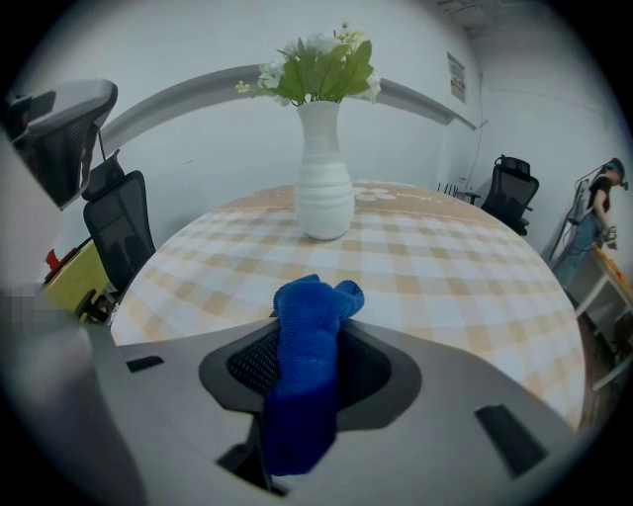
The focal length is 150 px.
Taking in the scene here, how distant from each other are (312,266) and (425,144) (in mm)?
1912

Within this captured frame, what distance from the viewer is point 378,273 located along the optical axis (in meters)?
0.180

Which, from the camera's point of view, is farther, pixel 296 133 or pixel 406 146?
pixel 406 146

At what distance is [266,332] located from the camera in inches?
2.97

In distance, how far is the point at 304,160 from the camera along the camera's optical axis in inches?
7.79

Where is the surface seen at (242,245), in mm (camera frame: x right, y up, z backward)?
(-134, 3, -258)

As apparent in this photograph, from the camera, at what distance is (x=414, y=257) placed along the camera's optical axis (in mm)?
196

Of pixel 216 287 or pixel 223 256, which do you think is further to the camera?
pixel 223 256

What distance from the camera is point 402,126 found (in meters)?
1.045

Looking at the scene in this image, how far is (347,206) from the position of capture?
0.723 feet

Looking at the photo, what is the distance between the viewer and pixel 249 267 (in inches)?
8.17

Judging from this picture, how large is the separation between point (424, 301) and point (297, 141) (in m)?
1.194

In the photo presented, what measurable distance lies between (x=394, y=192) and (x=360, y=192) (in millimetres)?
129

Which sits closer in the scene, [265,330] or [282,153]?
[265,330]

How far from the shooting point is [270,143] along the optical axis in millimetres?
914

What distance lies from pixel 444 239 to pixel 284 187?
0.632 m

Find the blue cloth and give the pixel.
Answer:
(308, 377)

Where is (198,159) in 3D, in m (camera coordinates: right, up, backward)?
(-0.832, 0.622, -0.804)

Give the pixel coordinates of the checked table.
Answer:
[465, 288]
